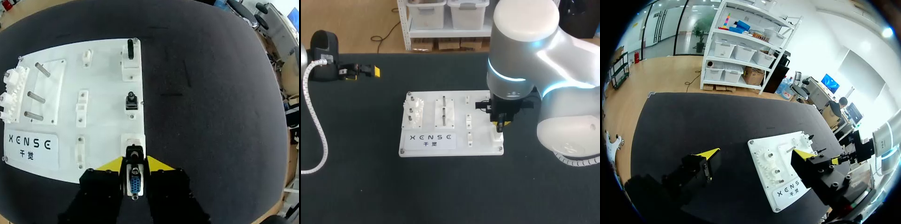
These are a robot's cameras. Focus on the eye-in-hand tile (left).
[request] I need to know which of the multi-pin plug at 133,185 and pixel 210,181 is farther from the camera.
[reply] Pixel 210,181 is the more distant one.
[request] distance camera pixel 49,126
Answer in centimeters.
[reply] 17.4 cm from the camera.
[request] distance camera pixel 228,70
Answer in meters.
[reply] Roughly 0.250 m from the viewpoint.
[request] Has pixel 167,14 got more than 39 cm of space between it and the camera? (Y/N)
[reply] N
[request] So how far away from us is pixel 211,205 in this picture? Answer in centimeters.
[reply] Close to 18.5 cm.
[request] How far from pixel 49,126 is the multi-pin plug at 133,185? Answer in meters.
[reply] Roughly 0.171 m in a straight line.
